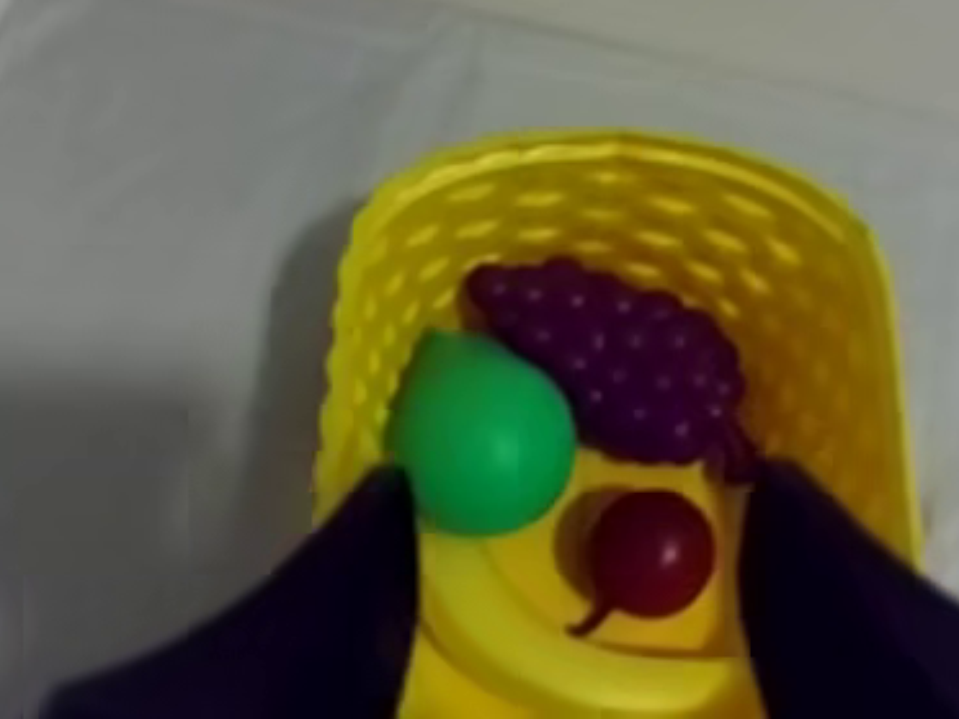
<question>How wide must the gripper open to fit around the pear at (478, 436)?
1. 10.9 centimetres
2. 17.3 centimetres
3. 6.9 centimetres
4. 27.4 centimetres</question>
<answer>3.</answer>
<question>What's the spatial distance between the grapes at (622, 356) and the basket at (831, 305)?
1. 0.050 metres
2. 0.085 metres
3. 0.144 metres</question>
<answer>2.</answer>
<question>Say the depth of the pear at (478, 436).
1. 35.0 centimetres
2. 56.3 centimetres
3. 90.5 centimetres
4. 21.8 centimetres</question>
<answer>1.</answer>
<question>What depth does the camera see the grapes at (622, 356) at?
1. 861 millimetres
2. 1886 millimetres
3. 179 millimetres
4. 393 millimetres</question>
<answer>4.</answer>
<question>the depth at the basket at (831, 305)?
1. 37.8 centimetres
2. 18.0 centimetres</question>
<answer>1.</answer>
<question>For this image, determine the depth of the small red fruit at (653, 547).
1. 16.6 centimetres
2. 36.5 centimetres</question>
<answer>2.</answer>
